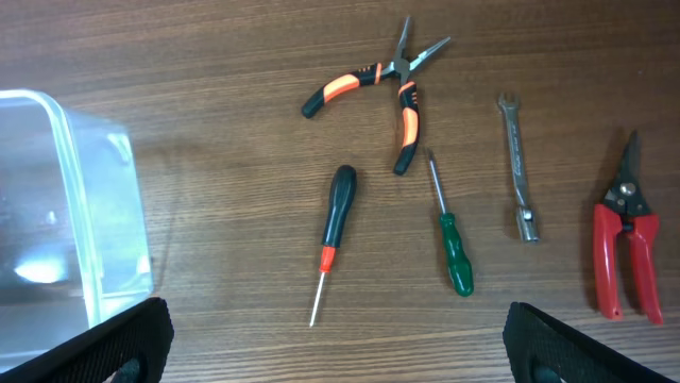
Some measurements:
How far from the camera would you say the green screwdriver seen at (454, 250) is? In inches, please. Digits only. 11.9
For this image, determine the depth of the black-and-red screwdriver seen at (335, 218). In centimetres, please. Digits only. 31.2
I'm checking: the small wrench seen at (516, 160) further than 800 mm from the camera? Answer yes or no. No.
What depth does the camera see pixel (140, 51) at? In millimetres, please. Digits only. 369
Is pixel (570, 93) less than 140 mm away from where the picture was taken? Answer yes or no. No.
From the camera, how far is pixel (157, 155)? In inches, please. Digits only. 13.6
